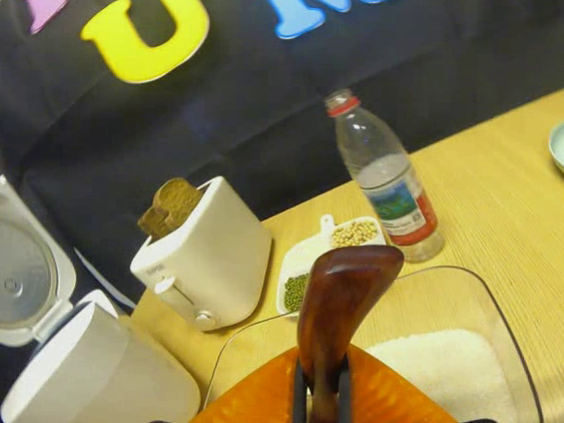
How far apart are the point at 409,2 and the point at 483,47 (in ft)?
0.683

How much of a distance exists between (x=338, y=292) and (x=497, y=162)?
484 mm

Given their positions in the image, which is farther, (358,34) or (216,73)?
(216,73)

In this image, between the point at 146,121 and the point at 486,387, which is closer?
the point at 486,387

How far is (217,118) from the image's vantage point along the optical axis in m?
0.734

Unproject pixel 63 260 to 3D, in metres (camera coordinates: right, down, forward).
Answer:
(-0.347, 0.085, 0.415)

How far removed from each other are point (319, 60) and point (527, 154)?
48.4cm

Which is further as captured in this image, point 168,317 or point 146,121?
point 146,121

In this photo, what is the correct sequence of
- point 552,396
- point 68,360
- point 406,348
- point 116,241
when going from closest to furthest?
point 552,396
point 68,360
point 406,348
point 116,241

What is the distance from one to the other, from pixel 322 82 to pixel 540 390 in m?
0.718

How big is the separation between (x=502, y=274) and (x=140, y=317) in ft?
2.343

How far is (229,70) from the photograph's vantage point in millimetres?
675

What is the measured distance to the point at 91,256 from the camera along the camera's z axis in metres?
0.944

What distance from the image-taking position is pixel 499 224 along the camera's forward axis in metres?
0.329

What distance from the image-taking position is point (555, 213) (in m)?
0.277

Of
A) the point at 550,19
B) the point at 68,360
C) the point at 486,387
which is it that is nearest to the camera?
the point at 486,387

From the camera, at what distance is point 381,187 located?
308 millimetres

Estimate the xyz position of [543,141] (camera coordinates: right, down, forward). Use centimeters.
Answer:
(42.8, -13.4, 38.9)

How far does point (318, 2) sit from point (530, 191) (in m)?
0.609

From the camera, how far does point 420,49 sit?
58.4 cm

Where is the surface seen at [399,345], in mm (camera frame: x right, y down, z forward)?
(110, 148, 273)

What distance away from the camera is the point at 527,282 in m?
0.241

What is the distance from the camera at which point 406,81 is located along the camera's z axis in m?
0.630
